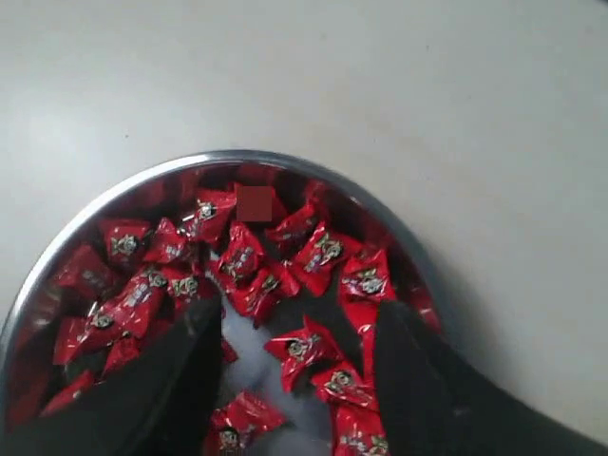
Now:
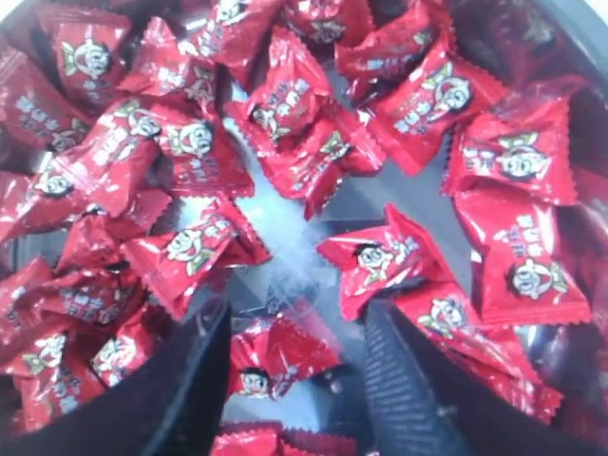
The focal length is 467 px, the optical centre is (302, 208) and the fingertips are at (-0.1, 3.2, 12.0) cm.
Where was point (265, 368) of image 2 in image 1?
[235, 426]
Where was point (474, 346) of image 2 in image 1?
[356, 396]
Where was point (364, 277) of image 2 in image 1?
[293, 362]
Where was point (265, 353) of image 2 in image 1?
[234, 416]
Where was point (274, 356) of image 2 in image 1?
[240, 418]
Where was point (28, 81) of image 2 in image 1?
[90, 260]
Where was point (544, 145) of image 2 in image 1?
[379, 274]
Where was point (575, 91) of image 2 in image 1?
[388, 244]
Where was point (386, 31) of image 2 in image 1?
[292, 218]
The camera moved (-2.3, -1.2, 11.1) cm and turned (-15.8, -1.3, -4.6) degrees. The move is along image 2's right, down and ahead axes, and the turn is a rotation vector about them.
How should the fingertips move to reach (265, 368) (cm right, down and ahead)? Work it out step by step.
Same point in image 1: (235, 426)
Lens distortion: small
Without the rotation = (235, 426) rotated by (15.8, 1.3, 4.6) degrees = (240, 279)
Disparity in y = 279 − 368 = -89 px
Pixels from centre = 279 − 208 = 71 px
Depth = (focal length × move down − pixels from centre × move ahead) / disparity = (467 × (-1.2) − 71 × 11.1) / (-89) = (-560.4 − 788.1) / (-89) = -1348.5 / (-89) = 15.2 cm
Right of the camera = (x − centre x) × depth / focal length = (265 − 302) × 15.2 / 467 = -1.2 cm
Down from the camera = (y − centre y) × depth / focal length = (368 − 208) × 15.2 / 467 = 5.2 cm
Offset = (right, down, depth) − fingertips = (-1.2, 5.2, 15.2) − (-0.1, 3.2, 12.0) = (-1.1, 2.0, 3.2) cm
Between the fingers? no
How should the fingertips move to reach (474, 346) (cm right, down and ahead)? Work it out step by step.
Same point in image 1: (356, 396)
Lens distortion: small
Without the rotation = (356, 396) rotated by (15.8, 1.3, 4.6) degrees = (353, 262)
Disparity in x = 353 − 474 = -121 px
Pixels from centre = 353 − 302 = 51 px
Depth = (focal length × move right − pixels from centre × move ahead) / disparity = (467 × (-2.3) − 51 × 11.1) / (-121) = (-1074.1 − 566.1) / (-121) = -1640.2 / (-121) = 13.6 cm
Right of the camera = (x − centre x) × depth / focal length = (474 − 302) × 13.6 / 467 = 5.0 cm
Down from the camera = (y − centre y) × depth / focal length = (346 − 208) × 13.6 / 467 = 4.0 cm
Offset = (right, down, depth) − fingertips = (5.0, 4.0, 13.6) − (-0.1, 3.2, 12.0) = (5.1, 0.8, 1.6) cm
Between the fingers? no
